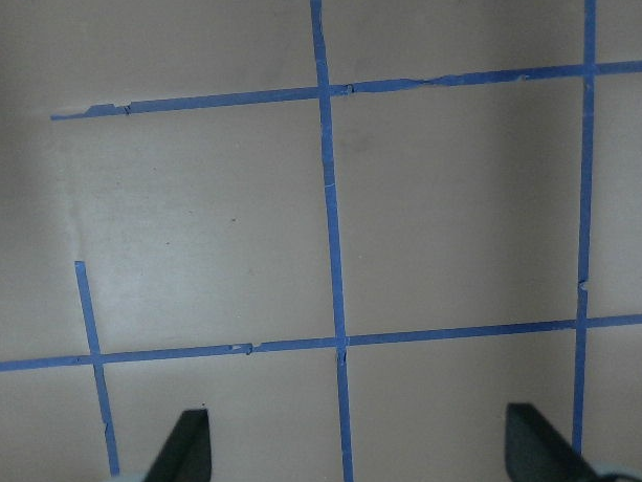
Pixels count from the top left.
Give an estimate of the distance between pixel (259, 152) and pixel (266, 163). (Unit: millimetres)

12

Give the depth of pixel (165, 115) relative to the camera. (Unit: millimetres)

442

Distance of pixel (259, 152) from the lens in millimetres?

450

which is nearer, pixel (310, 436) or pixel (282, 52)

pixel (282, 52)

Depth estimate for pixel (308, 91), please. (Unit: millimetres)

439

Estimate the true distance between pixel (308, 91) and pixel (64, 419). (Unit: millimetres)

414

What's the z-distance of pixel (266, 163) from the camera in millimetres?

452

